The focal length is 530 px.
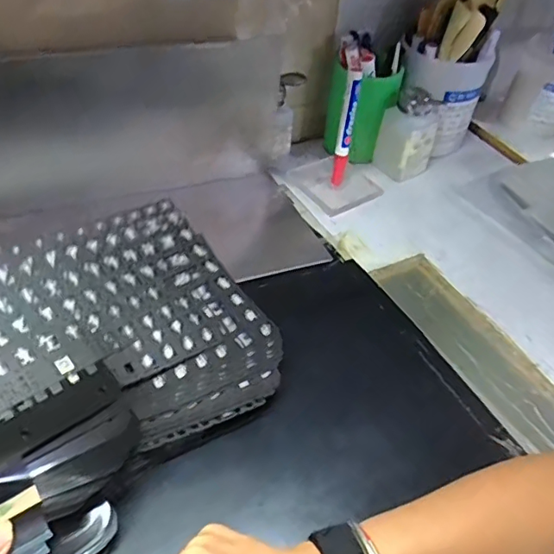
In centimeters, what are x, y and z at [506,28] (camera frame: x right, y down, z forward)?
(37.7, -40.7, 87.5)

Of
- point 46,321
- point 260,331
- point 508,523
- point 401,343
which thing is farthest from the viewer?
point 401,343

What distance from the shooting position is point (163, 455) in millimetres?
387

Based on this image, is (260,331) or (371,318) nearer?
(260,331)

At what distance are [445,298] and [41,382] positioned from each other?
0.393m

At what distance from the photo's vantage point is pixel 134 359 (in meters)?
0.397

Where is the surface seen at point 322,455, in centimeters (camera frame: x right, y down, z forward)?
(3.5, 13.9, 41.5)

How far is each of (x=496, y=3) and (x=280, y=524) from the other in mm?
660

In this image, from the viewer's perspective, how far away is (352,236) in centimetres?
60.6

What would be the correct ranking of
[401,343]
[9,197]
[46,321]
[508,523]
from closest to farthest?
[508,523] < [46,321] < [401,343] < [9,197]

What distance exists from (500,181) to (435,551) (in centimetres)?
51.1

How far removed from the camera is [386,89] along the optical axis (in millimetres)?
654

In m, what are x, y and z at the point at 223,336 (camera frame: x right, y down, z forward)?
(-0.044, 0.049, 0.444)

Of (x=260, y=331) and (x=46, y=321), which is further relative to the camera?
(x=260, y=331)

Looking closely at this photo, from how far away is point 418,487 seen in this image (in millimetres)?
395

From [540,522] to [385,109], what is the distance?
1.658ft

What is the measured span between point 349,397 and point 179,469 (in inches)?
5.85

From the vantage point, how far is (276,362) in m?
0.441

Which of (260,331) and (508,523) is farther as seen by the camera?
(260,331)

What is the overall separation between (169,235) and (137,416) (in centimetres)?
16.9

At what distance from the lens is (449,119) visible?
0.697 metres

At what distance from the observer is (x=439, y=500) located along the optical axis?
0.340 metres

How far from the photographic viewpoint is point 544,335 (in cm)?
52.7
